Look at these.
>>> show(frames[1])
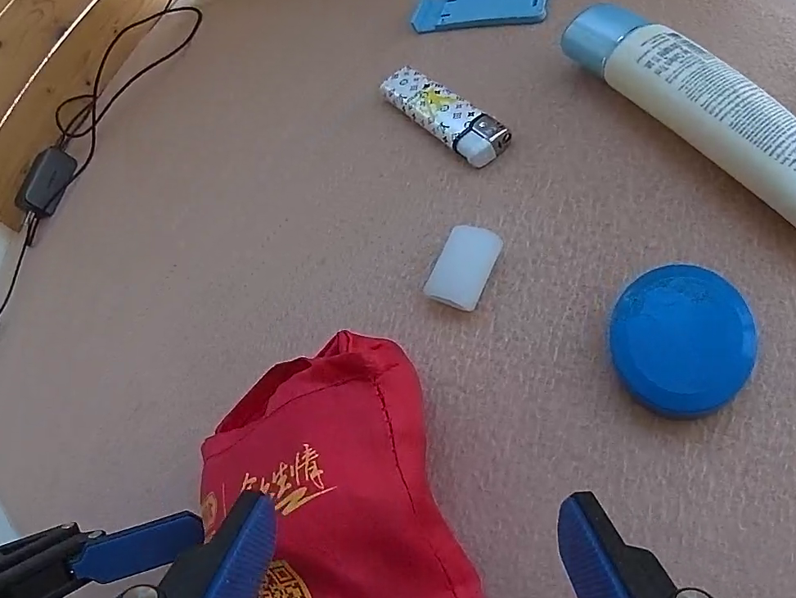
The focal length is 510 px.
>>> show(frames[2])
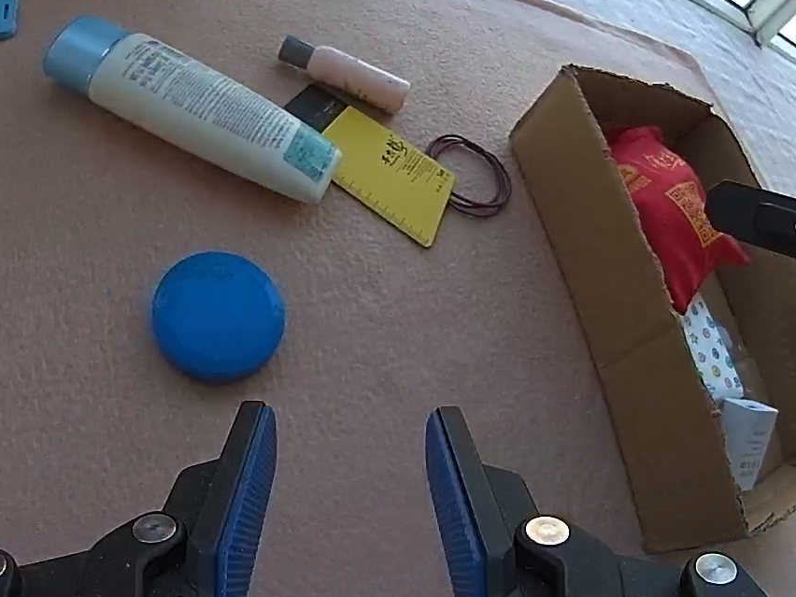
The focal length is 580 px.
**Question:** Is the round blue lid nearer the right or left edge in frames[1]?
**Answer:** Right.

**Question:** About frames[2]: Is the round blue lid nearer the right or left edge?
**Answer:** Left.

